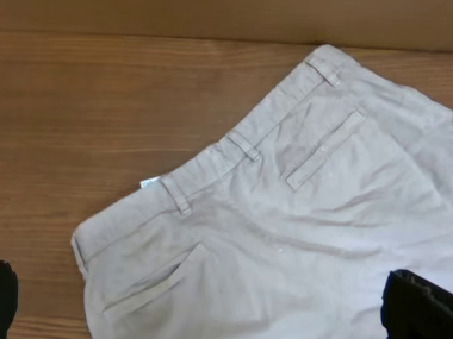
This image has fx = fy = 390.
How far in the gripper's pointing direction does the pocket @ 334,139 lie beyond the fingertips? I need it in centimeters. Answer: About 38.5 centimeters, forward only.
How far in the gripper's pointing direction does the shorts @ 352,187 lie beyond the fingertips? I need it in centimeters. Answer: About 34.2 centimeters, forward only.
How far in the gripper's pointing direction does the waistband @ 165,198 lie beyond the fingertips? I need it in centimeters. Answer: About 33.5 centimeters, forward only.
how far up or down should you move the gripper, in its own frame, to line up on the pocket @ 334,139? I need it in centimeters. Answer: Move 14.0 centimeters down.
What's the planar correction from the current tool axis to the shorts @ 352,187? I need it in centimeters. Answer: You'd move 18.8 centimeters right and 18.6 centimeters down.
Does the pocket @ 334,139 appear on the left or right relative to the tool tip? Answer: Right, that's it.
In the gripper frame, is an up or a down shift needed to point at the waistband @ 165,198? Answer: Go down.
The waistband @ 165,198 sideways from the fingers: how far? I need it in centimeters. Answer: From here, 4.6 centimeters left.
